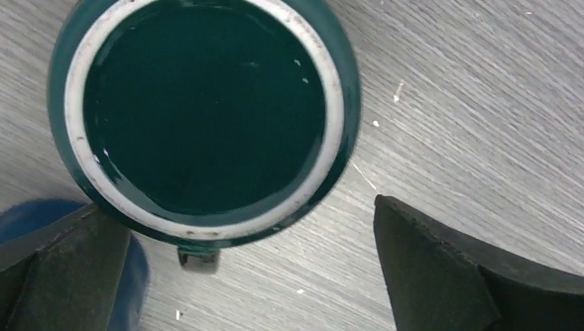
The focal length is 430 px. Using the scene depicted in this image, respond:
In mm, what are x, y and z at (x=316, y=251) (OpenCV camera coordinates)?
(12, 45, 228)

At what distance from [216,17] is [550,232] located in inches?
8.79

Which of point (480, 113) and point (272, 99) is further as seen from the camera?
point (480, 113)

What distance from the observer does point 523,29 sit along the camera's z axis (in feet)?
0.631

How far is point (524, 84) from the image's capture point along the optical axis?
203 mm

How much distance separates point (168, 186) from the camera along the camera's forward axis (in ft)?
0.362

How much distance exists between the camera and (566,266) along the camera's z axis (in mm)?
250

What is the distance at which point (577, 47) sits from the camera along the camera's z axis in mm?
199

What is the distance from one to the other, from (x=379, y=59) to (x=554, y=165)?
10.8 cm

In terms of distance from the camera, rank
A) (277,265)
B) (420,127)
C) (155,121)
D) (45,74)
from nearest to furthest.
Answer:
(155,121) < (45,74) < (420,127) < (277,265)

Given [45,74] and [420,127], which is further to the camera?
[420,127]

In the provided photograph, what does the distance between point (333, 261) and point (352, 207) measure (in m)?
0.033

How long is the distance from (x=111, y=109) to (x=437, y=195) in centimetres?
17.1

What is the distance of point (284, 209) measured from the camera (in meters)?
0.117

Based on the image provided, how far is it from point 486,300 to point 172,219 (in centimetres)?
7.6

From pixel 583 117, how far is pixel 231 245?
0.186 metres

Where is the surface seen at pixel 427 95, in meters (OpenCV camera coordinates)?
(0.062, -0.032, 0.200)

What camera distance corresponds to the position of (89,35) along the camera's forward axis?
9.1 centimetres

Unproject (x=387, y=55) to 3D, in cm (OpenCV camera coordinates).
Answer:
(4.1, -4.8, 19.0)

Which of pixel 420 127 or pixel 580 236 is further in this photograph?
pixel 580 236

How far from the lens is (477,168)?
0.219 meters

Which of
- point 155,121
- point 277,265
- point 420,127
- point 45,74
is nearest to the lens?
point 155,121

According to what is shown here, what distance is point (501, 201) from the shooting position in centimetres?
22.8
